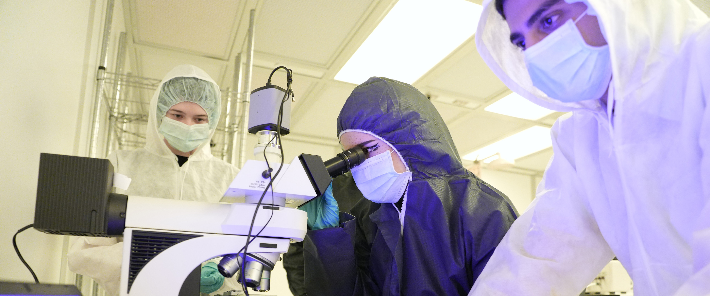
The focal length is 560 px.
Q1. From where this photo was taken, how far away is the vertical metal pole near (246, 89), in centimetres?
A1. Approximately 212.1 centimetres

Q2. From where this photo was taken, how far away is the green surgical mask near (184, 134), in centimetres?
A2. Approximately 151.2 centimetres

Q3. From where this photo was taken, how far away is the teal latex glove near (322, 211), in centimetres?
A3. Approximately 120.3 centimetres

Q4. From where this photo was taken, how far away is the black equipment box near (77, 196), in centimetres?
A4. Approximately 83.3 centimetres

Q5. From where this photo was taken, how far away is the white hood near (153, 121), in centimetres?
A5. Approximately 152.9 centimetres

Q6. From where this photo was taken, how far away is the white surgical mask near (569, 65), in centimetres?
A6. Approximately 95.5 centimetres

